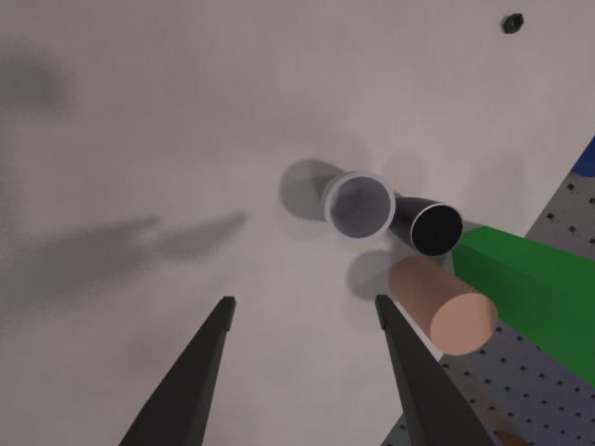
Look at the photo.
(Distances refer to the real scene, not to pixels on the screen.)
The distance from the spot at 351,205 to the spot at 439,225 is 83 millimetres.
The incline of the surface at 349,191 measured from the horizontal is 0°.
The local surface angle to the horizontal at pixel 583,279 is 90°.
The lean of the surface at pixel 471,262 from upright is 0°.
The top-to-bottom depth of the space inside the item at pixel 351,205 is 52 millimetres.
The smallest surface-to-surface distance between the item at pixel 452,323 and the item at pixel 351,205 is 70 millimetres.
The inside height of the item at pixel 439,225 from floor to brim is 65 millimetres.
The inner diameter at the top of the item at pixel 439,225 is 43 millimetres.
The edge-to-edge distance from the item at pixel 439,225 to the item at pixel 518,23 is 170 millimetres.
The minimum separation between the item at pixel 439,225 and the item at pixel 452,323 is 30 millimetres.
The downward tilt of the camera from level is 75°.
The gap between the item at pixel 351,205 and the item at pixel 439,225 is 11 millimetres.
